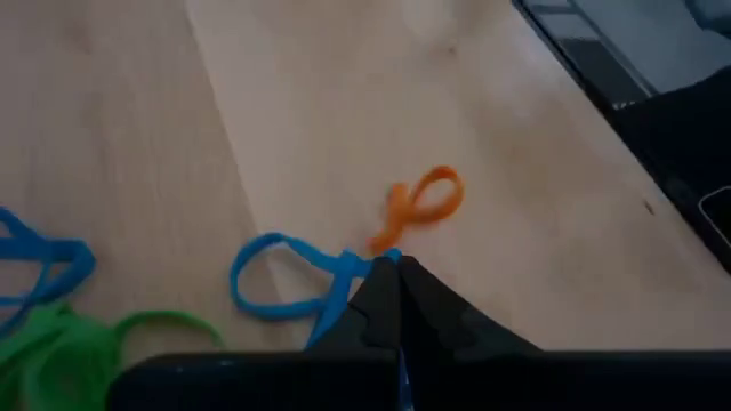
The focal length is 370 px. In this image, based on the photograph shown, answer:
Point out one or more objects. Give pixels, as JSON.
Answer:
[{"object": "orange rubber band", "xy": [422, 204]}, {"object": "blue rubber band", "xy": [286, 274]}]

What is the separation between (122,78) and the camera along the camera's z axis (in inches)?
6.11

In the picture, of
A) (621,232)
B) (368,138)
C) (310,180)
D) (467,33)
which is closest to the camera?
(310,180)

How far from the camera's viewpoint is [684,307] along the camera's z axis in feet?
0.622

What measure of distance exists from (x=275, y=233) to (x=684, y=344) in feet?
0.658

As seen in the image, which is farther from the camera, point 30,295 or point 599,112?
point 599,112

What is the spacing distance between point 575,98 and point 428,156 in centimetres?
14.2

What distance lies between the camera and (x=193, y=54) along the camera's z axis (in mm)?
173

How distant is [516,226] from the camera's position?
18.2 centimetres

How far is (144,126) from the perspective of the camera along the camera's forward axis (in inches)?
5.81

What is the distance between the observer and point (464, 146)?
0.197 metres

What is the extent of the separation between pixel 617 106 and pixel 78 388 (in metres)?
0.330

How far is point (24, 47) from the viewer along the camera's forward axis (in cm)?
14.8

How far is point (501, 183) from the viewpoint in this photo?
0.634 ft

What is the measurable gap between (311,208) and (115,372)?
0.272 ft

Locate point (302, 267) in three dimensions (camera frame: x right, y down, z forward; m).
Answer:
(-0.025, 0.022, 0.139)

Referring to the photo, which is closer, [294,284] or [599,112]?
[294,284]

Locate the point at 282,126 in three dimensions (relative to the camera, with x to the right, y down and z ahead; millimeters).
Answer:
(-39, -38, 168)
